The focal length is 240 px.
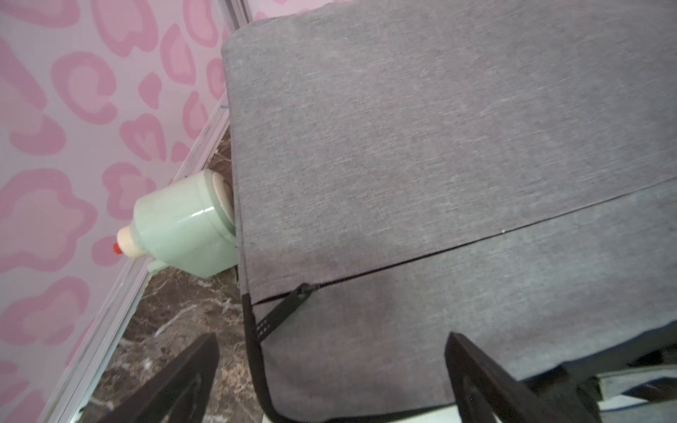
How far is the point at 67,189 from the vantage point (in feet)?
0.756

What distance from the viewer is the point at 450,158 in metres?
0.148

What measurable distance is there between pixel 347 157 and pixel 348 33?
0.391 ft

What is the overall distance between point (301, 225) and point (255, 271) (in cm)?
3.5

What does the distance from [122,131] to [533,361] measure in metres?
0.392

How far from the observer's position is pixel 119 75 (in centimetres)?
25.4

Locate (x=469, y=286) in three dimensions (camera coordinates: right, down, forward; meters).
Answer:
(0.070, 0.036, 0.120)

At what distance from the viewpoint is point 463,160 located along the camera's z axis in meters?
0.146

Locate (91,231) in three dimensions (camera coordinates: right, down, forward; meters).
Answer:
(-0.259, 0.021, 0.255)

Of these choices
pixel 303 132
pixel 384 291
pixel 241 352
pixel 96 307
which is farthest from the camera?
pixel 96 307

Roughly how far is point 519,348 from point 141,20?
0.426 metres

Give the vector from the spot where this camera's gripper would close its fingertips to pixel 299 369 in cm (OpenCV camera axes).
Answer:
(-1.5, 2.1, 1.8)

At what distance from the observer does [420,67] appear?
7.12 inches

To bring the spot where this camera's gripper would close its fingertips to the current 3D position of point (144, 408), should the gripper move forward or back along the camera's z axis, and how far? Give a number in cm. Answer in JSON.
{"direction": "back", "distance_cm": 3.5}

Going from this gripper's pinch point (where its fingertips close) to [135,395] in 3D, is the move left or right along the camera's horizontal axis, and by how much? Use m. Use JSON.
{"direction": "left", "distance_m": 0.054}

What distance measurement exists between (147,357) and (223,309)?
2.77 inches

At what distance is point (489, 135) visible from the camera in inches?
5.92

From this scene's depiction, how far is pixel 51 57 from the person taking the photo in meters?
0.203

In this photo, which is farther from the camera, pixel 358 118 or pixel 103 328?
pixel 103 328

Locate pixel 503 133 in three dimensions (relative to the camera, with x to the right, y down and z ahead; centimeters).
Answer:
(10.9, -4.6, 15.0)

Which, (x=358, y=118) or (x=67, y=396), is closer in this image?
(x=358, y=118)

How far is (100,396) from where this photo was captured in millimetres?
193

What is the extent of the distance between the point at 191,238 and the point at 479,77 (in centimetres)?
23.2

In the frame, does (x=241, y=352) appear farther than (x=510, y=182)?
Yes

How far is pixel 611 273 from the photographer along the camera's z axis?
115 millimetres

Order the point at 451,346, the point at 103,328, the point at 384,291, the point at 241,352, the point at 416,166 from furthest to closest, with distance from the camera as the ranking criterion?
the point at 103,328 > the point at 241,352 > the point at 416,166 > the point at 384,291 > the point at 451,346

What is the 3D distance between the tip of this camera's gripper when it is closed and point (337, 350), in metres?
0.023
